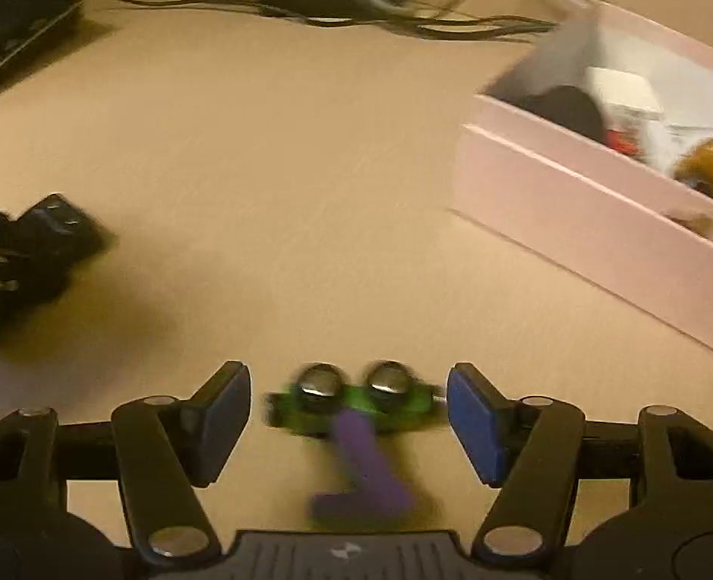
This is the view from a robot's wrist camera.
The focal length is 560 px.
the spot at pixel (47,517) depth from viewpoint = 58 mm
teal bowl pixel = teal bowl not found
